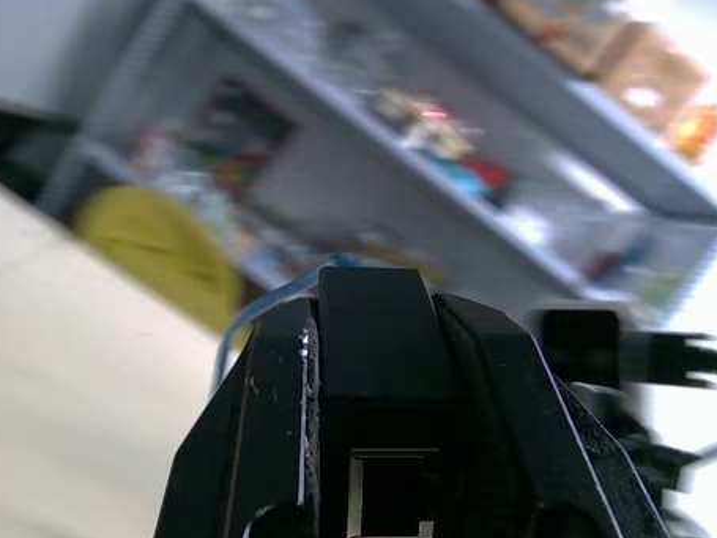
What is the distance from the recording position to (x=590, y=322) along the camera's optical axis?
249 mm

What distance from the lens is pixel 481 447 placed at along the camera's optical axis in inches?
2.83

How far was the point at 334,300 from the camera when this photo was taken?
0.310 feet

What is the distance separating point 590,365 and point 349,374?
0.191 meters

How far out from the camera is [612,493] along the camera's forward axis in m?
0.063

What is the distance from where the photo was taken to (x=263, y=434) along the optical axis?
0.062 meters

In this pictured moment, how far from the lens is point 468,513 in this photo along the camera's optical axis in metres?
0.077

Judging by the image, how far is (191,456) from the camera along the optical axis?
2.51 inches

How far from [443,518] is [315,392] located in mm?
23

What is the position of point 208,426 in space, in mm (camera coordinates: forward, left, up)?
(67, 16, -17)

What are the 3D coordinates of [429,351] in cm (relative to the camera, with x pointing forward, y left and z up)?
(8.4, -0.9, -1.1)

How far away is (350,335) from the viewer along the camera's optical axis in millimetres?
86

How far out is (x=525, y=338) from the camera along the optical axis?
0.259 feet

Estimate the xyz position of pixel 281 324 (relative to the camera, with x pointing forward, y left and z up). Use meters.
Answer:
(0.081, 0.010, -0.007)
